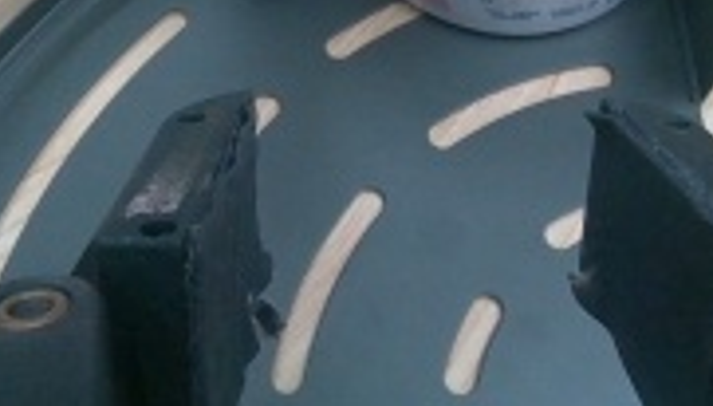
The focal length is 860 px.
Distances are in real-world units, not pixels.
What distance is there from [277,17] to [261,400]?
0.358ft

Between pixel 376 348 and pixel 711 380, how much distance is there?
0.134m

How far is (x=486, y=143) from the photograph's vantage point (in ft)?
0.762

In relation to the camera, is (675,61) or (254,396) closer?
(254,396)

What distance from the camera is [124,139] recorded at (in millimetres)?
231

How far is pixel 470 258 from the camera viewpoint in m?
0.219

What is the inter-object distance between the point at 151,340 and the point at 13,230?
159mm

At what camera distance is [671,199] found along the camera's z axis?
0.086 meters

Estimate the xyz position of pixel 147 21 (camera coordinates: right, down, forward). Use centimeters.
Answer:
(-6.1, -5.3, 24.7)

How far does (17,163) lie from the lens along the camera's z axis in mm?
228

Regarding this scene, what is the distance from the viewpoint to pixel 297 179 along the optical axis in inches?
8.96

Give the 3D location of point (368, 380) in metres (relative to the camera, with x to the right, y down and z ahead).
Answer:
(0.003, 0.042, 0.207)

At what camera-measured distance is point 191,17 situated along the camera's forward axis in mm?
247

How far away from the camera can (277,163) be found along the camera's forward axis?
22.9 centimetres

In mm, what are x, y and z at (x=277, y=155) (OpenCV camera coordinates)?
(-21, -13, 230)

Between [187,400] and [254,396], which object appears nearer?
[187,400]

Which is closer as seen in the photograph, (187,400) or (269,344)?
(187,400)

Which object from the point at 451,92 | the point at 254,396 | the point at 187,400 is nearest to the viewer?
the point at 187,400

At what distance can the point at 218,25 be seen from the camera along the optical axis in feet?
0.807

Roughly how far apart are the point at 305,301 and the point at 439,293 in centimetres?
3.3

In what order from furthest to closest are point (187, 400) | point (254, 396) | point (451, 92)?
point (451, 92)
point (254, 396)
point (187, 400)

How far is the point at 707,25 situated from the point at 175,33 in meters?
0.148

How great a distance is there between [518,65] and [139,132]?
10.7 centimetres
